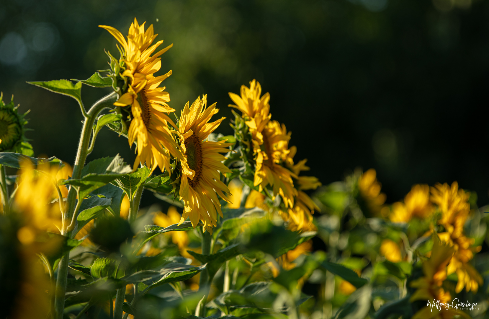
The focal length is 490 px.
Input: Depth to the sunflower at (146, 98), please. Measure in cm.
Output: Approximately 59.1 centimeters
Input: Compare the depth of the sunflower center disc at (194, 157) and point (111, 75); which is closer to the camera?
Output: Point (111, 75)
Input: Give an estimate of the distance between the sunflower at (146, 98) and the sunflower center disc at (194, 157). Measure in cm.
Output: Approximately 13.1 centimeters
Input: How far does point (232, 222) lie from the point of view of this shot in cm?
Output: Approximately 72.9 centimeters
Input: How far does the camera sit from point (12, 229) in cm?
Output: Approximately 42.1 centimeters
Input: How far off is point (123, 84) from whoever took this picture in cm?
Output: Approximately 55.0 centimeters
